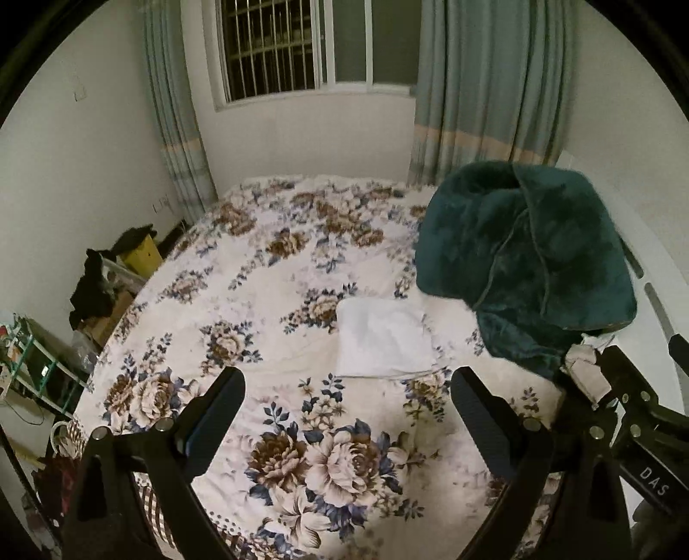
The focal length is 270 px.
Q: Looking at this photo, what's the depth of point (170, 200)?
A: Roughly 171.8 cm from the viewpoint.
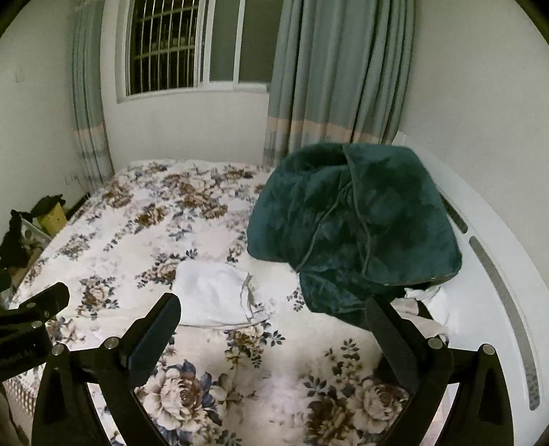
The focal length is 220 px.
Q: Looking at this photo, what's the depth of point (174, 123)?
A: Roughly 150.5 cm from the viewpoint.
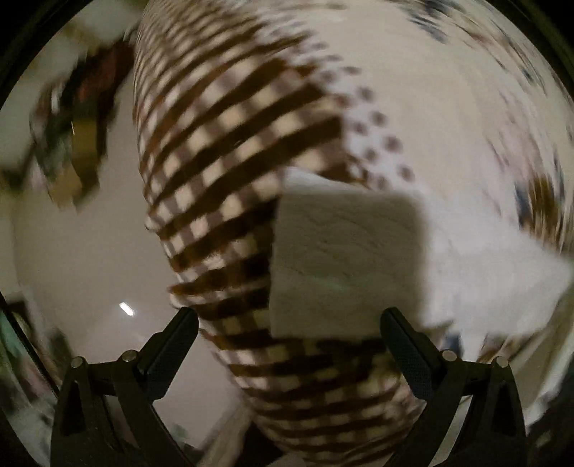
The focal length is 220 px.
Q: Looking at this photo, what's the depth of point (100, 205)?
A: Roughly 28.7 cm from the viewpoint.
